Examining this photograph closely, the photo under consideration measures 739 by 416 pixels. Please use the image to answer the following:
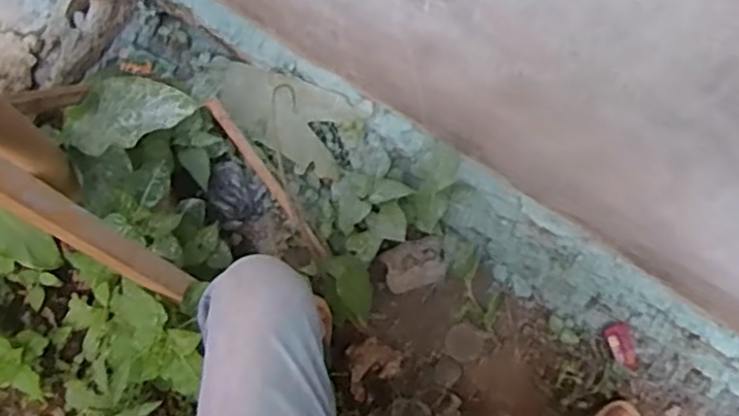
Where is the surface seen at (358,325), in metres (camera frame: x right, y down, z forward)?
(-0.021, 0.196, 1.151)

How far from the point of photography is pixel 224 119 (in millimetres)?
989

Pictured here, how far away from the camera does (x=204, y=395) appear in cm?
63.5

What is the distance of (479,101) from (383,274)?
1.263 feet

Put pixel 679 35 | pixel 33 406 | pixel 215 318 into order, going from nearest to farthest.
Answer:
1. pixel 679 35
2. pixel 215 318
3. pixel 33 406

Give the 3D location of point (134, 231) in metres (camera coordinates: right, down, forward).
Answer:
(-0.338, 0.033, 0.969)

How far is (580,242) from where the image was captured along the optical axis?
3.642ft

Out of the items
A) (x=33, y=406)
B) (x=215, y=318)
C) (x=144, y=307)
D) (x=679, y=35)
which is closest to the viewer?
(x=679, y=35)

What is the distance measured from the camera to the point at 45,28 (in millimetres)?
1130

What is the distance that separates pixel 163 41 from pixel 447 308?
704 millimetres

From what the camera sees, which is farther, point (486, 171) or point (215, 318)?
point (486, 171)

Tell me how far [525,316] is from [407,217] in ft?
0.863

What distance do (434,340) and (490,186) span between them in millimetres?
276

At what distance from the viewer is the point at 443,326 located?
3.855 ft

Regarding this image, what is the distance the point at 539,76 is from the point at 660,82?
0.471 feet

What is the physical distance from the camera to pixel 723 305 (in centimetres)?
105.2

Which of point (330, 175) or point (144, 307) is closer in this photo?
point (144, 307)

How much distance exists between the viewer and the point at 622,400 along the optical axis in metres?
1.144

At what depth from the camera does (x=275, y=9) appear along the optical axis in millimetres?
1024

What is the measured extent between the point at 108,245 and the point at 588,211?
26.30 inches

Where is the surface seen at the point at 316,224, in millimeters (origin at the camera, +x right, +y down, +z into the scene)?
(-86, 27, 1110)

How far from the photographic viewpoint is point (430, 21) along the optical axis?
2.586ft

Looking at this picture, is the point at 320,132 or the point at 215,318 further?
the point at 320,132
